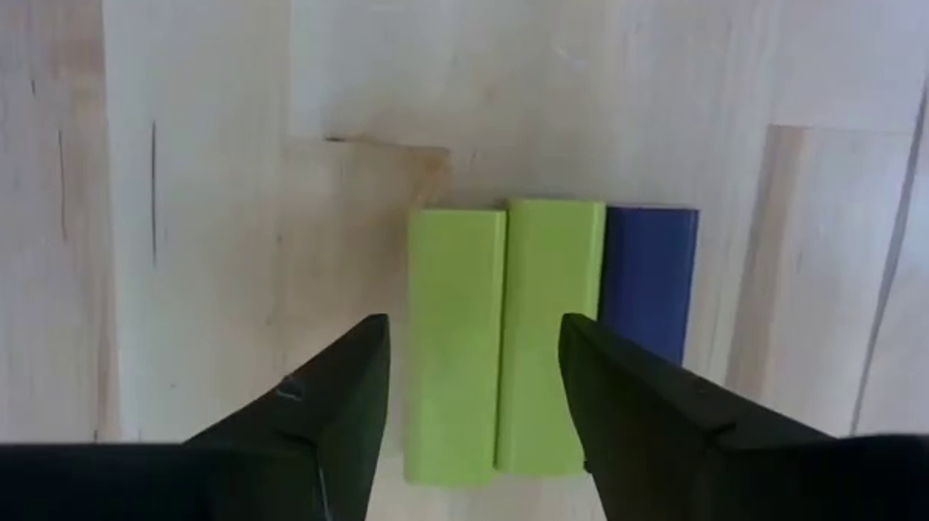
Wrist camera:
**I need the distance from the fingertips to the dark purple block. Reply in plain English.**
Around 2.0 in, I'd say.

